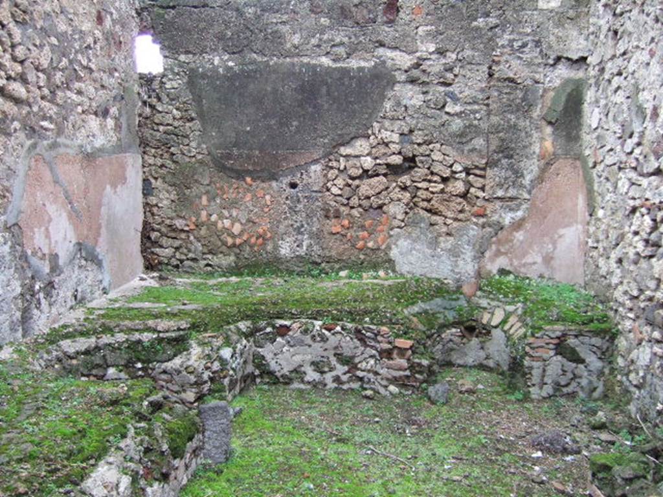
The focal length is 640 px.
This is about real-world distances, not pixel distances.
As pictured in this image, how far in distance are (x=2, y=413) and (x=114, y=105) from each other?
9.20 feet

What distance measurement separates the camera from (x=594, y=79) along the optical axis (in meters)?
4.76

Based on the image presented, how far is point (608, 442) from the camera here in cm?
360

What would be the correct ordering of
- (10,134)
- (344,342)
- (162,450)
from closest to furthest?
(162,450), (10,134), (344,342)

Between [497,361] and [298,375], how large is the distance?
1462mm

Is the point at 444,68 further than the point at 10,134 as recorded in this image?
Yes

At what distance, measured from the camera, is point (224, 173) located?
5359mm

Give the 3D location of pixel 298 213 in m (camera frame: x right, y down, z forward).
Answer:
(-0.28, -0.29, 5.33)

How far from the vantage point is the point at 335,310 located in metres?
4.39

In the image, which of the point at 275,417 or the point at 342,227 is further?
the point at 342,227

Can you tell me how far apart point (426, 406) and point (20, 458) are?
251cm

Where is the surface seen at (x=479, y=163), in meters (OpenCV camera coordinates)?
(1.20, -0.69, 5.18)

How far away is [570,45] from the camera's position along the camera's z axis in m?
4.96

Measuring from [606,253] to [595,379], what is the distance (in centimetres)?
87

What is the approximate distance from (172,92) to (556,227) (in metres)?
3.31

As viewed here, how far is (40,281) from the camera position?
3.68 metres

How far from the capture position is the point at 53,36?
3805 mm

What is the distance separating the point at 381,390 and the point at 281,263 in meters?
1.57

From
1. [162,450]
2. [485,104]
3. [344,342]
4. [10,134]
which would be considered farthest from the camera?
[485,104]

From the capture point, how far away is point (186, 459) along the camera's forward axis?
116 inches

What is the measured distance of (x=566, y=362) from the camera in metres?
4.25

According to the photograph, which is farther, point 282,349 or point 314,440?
point 282,349

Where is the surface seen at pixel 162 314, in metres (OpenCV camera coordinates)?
(-1.09, 0.42, 4.12)
